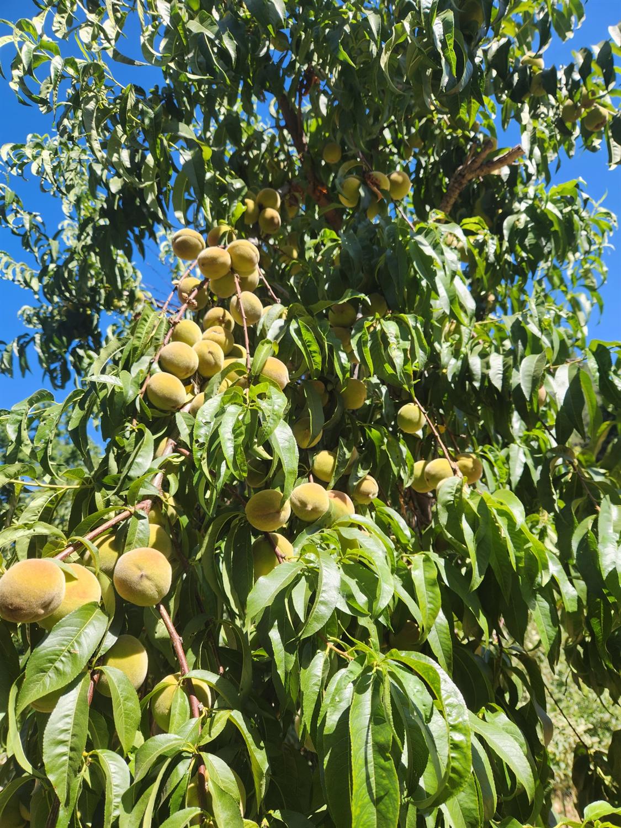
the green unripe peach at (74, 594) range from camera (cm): 63.7
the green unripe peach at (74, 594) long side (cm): 5.9
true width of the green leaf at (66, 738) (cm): 3.1
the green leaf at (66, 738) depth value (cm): 57.9
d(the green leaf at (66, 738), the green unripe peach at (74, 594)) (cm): 11.0
